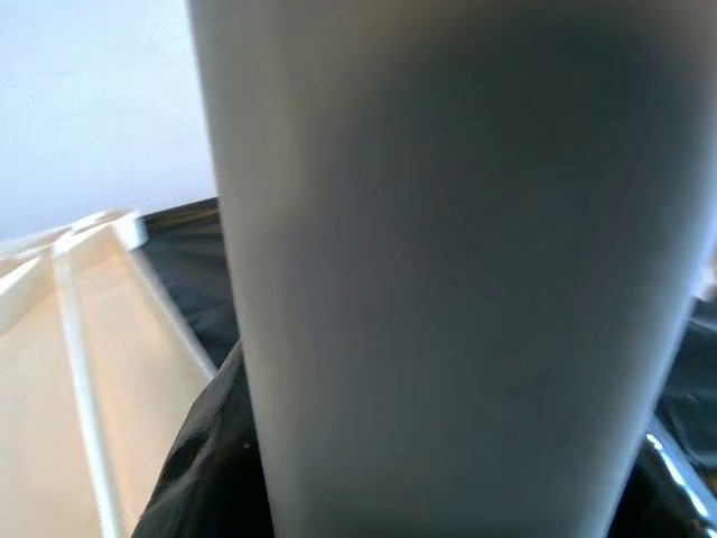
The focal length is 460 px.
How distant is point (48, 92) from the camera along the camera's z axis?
20.07 inches

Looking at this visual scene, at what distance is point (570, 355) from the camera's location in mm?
55

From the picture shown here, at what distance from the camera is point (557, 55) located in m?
0.044

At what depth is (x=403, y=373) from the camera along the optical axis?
2.15 inches

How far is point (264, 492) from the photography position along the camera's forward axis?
0.207 ft

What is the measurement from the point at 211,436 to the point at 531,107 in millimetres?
56

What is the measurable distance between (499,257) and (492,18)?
0.077 feet

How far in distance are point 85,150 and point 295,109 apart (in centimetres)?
60.1

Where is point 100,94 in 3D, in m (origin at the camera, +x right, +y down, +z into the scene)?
(-0.305, -0.200, 0.534)

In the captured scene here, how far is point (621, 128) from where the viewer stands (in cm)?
4.7

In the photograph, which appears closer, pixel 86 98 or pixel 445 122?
pixel 445 122

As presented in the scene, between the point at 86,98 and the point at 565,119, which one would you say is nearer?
the point at 565,119

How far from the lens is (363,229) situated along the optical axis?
50 millimetres

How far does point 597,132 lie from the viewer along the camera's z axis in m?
0.047

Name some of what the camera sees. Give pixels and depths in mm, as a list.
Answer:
- leg (447, 280): 50 mm

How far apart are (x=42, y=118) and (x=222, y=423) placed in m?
0.594

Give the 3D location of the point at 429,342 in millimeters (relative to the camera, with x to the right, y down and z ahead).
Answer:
(8, 9, 53)
